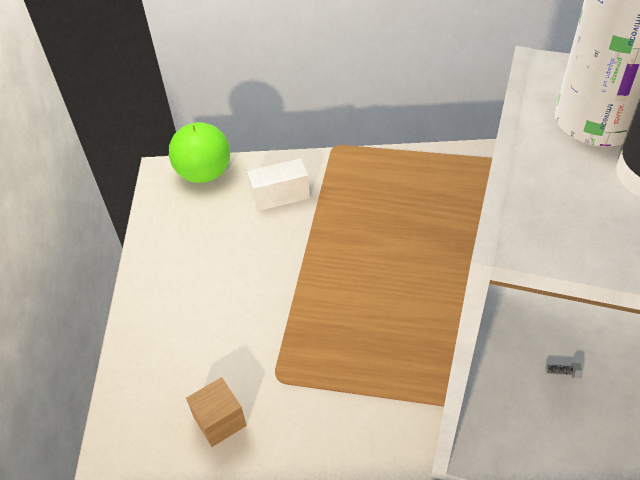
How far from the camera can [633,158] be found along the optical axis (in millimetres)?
452

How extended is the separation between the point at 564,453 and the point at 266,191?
473mm

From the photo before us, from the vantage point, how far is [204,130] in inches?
36.65

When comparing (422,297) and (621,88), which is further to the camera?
(422,297)

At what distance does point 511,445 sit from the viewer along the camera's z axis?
684 millimetres

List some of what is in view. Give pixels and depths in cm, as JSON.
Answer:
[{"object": "bolt", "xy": [565, 370], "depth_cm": 72.4}]

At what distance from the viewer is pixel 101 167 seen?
84.31 inches

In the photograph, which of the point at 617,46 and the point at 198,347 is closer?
the point at 617,46

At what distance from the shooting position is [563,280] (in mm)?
420

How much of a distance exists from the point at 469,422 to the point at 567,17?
75.5 cm

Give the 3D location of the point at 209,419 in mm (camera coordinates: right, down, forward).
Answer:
(-110, 178, 690)

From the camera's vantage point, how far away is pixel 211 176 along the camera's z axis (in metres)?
0.94

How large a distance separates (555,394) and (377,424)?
0.611ft

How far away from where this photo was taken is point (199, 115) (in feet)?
4.20

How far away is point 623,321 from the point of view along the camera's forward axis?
77.3cm

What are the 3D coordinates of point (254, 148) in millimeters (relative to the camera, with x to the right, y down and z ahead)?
(-127, -177, 1344)

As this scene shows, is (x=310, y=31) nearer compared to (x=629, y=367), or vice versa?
(x=629, y=367)

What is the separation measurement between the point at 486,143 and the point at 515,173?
53.7 centimetres
